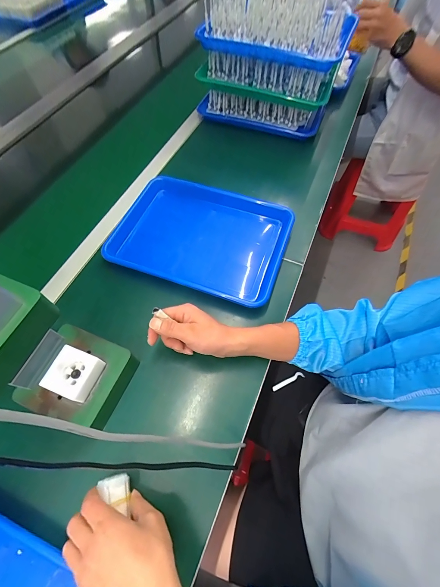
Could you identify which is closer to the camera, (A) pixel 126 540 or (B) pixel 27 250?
(A) pixel 126 540

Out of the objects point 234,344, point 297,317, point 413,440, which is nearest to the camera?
point 413,440

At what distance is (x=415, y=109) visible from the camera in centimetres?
87.9

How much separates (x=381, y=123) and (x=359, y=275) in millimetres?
687

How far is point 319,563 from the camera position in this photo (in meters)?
0.381

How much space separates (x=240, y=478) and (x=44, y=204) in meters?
1.677

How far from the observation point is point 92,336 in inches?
16.05

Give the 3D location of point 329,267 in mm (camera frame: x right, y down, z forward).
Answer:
(591, -134, 1452)

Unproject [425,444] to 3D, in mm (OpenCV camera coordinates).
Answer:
(179, 132, 227)

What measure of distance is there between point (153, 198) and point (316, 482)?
62.4 cm

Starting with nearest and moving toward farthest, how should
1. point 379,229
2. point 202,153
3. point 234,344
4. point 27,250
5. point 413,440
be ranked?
point 413,440 → point 234,344 → point 202,153 → point 379,229 → point 27,250

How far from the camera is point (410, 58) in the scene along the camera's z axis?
0.754 m

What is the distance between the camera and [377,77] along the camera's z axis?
1215 millimetres

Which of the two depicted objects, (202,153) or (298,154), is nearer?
(298,154)

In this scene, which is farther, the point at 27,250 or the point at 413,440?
the point at 27,250

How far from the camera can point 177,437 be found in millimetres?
377

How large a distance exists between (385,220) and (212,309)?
164.5 cm

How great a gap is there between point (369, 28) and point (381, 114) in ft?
1.054

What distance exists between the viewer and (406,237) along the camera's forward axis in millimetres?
1515

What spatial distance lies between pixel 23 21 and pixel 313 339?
1662mm

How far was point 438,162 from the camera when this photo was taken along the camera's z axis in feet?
3.597

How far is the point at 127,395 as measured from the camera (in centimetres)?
40.9

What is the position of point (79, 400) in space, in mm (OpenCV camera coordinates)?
(-189, 144, 347)
